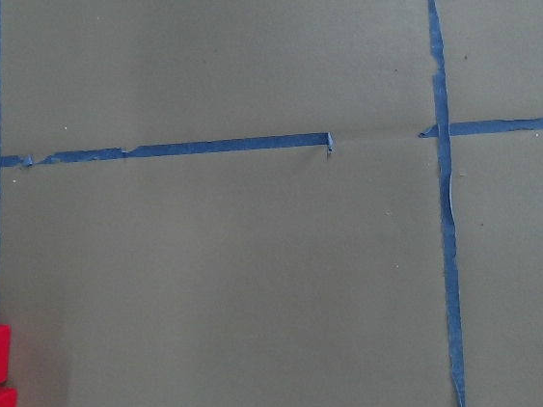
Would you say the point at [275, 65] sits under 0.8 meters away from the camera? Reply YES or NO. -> YES.
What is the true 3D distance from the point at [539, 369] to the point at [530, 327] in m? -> 0.032 meters.
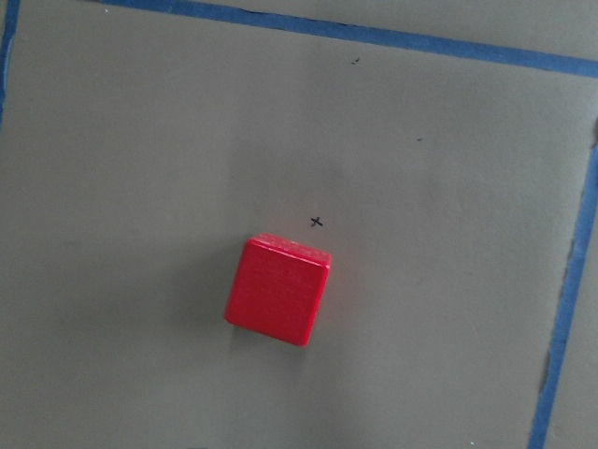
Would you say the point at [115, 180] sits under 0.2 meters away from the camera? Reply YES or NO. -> NO.
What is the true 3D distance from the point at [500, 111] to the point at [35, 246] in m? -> 0.308 meters.
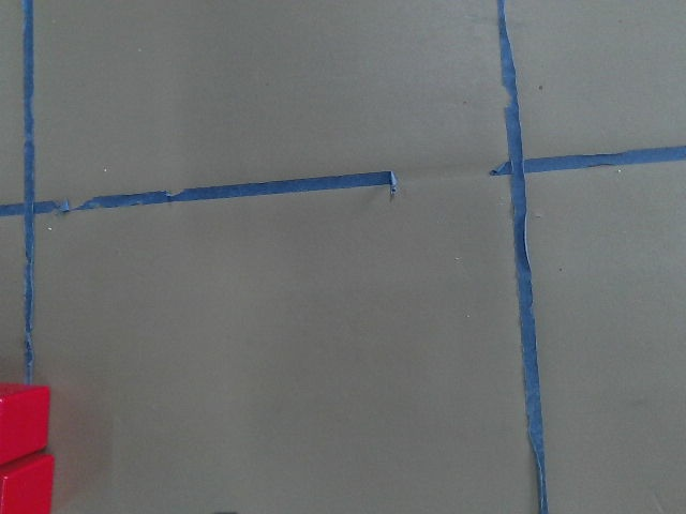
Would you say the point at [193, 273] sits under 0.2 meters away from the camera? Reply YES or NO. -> NO.
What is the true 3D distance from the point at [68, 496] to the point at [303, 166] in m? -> 0.322 meters.
